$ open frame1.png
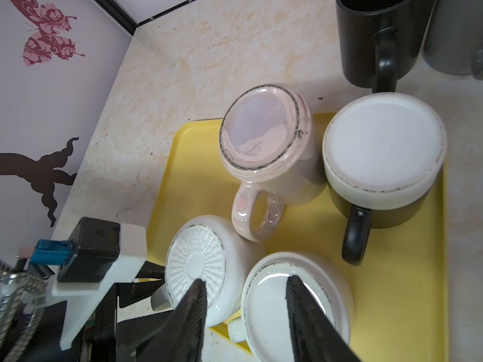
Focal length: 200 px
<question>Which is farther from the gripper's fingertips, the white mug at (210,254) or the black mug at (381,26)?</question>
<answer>black mug</answer>
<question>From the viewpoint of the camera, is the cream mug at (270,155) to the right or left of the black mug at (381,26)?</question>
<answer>left</answer>
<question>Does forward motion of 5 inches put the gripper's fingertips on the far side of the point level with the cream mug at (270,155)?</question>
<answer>yes</answer>
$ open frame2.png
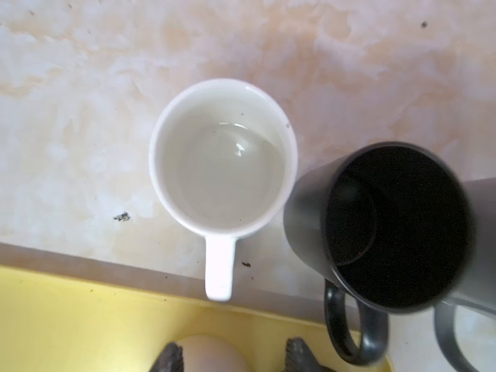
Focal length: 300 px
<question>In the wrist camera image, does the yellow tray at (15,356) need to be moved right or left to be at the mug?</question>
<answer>right</answer>
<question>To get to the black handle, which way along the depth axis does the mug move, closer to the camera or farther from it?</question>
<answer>closer</answer>
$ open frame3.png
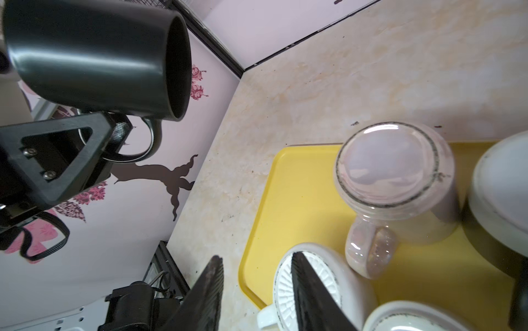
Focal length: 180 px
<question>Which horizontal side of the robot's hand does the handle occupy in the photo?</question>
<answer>right</answer>
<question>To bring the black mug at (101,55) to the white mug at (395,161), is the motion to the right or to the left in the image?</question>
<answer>right</answer>
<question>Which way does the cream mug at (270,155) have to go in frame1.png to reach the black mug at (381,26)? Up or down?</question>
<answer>up</answer>
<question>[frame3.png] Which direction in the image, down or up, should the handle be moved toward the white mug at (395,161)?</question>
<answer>up</answer>
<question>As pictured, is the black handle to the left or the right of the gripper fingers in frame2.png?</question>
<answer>right</answer>
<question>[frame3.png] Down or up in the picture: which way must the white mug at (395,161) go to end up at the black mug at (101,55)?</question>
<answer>up</answer>
